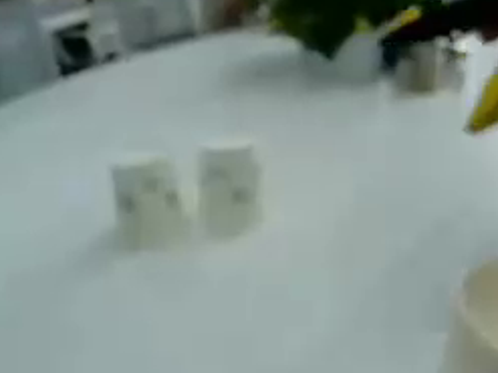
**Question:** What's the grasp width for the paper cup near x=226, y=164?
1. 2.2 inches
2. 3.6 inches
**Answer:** 1

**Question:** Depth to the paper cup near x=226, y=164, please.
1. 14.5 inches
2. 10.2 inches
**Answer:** 1

